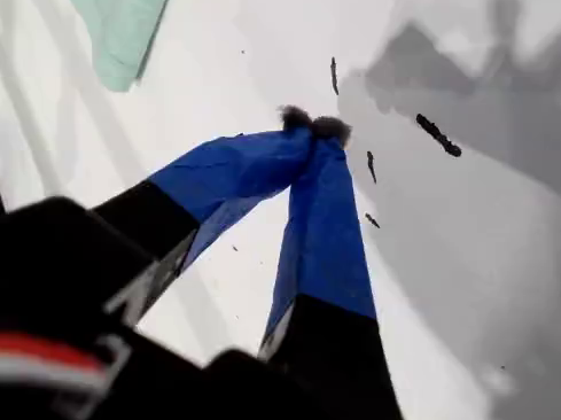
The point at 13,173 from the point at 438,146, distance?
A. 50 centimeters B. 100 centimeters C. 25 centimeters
A
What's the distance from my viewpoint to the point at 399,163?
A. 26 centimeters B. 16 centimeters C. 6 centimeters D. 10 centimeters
B
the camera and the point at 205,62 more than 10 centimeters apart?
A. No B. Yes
B
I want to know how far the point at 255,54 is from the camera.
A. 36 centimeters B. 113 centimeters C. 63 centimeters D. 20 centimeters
D
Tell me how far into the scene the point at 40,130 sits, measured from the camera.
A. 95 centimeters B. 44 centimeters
B
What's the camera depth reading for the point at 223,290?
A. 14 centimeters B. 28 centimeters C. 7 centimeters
B
